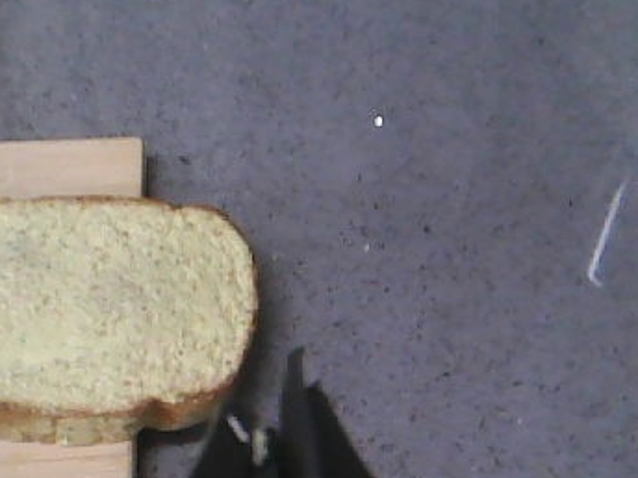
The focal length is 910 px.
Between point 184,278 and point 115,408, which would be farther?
point 184,278

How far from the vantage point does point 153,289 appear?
1.192ft

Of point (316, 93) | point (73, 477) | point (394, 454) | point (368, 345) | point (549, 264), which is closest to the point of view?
point (73, 477)

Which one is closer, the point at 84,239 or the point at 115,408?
the point at 115,408

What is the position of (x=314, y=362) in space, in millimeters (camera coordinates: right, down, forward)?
(-2, 52, 384)

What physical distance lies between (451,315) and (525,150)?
0.397ft

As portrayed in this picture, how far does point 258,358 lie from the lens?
384mm

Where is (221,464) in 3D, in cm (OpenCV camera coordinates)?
(-1.0, 2.3, 9.4)

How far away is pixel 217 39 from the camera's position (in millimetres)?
532

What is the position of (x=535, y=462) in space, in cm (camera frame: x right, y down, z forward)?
(8.2, 8.5, 35.8)

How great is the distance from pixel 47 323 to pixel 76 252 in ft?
0.121

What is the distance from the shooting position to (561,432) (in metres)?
0.368

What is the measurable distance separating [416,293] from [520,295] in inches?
1.81

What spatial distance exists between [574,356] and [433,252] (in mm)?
77

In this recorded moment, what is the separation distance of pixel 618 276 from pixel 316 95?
18.4cm

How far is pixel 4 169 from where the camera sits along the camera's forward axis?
1.402 feet

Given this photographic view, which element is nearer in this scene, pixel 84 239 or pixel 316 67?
pixel 84 239

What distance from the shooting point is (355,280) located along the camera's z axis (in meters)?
0.415

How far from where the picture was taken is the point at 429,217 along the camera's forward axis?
444mm

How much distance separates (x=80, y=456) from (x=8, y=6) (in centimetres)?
32.3

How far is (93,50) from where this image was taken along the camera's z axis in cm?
51.8

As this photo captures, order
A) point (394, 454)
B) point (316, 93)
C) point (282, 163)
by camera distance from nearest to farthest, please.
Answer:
point (394, 454), point (282, 163), point (316, 93)

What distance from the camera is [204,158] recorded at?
18.23 inches
